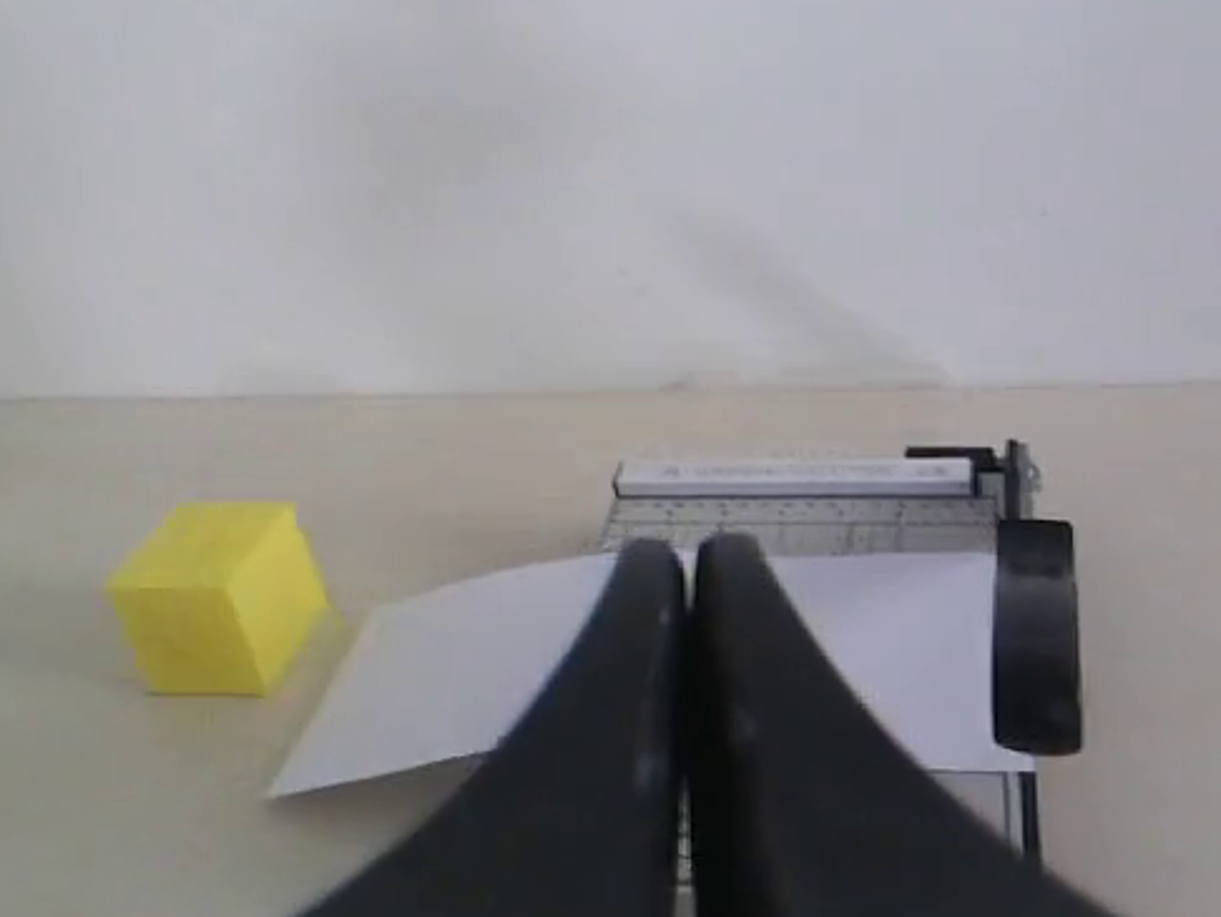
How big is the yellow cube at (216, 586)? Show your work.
True span ≈ 9.6 cm
Edges: (183, 506), (260, 694)
Span in the image = sqrt((260 - 183)^2 + (694 - 506)^2) = 203 px
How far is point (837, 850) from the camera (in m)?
0.069
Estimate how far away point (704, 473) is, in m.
0.573
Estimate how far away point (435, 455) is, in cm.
71.8
